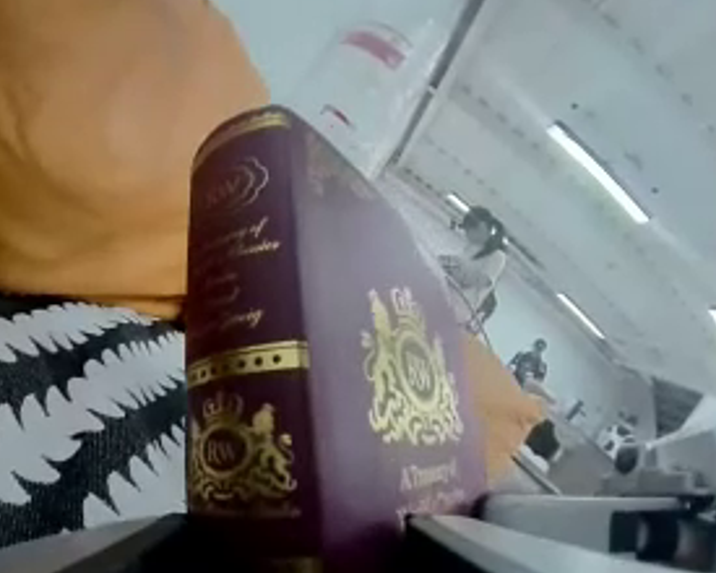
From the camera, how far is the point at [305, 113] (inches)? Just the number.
38.6
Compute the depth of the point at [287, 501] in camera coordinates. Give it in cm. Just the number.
8.8
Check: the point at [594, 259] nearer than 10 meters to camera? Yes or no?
yes
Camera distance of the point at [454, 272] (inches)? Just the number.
98.6
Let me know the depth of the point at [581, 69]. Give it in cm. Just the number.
263.9
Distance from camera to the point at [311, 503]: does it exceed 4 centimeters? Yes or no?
yes
